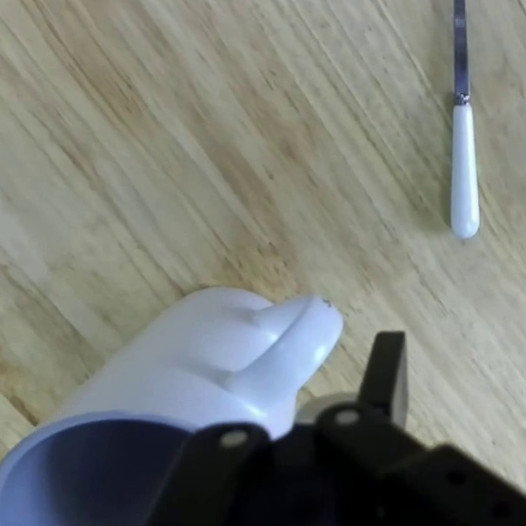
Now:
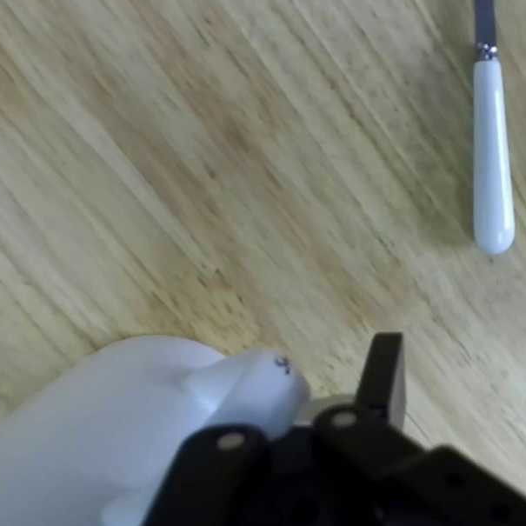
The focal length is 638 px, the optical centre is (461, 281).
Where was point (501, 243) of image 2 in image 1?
[470, 232]
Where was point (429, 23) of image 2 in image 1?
[423, 77]
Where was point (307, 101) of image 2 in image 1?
[338, 128]
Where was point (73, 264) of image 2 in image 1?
[171, 235]
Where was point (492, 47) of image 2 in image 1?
[466, 96]
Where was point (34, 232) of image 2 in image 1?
[146, 212]
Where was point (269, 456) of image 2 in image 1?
on the gripper
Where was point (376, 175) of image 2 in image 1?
[384, 180]
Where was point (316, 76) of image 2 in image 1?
[344, 112]
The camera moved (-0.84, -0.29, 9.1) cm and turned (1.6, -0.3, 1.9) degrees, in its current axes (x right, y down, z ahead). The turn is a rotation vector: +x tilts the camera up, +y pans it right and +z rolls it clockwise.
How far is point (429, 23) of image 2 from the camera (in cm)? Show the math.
Same point in image 1: (423, 77)
Lens distortion: small
Corrected for the turn = (423, 77) rotated by (-1.6, 0.3, -1.9) degrees = (420, 98)
Disparity in y = 98 − 23 = 75 px
Pixels from centre = 98 − 281 = -183 px
Depth = (focal length × move down − pixels from centre × move ahead) / disparity = (638 × (-0.29) − (-183) × 9.1) / 75 = (-185.02 − (-1665.3)) / 75 = 1480.28 / 75 = 19.7 cm
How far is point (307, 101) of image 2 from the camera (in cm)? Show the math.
Same point in image 1: (338, 128)
Lens distortion: small
Corrected for the turn = (338, 128) rotated by (-1.6, 0.3, -1.9) degrees = (338, 151)
Disparity in y = 151 − 101 = 50 px
Pixels from centre = 151 − 281 = -130 px
Depth = (focal length × move down − pixels from centre × move ahead) / disparity = (638 × (-0.29) − (-130) × 9.1) / 50 = (-185.02 − (-1183)) / 50 = 997.98 / 50 = 20.0 cm
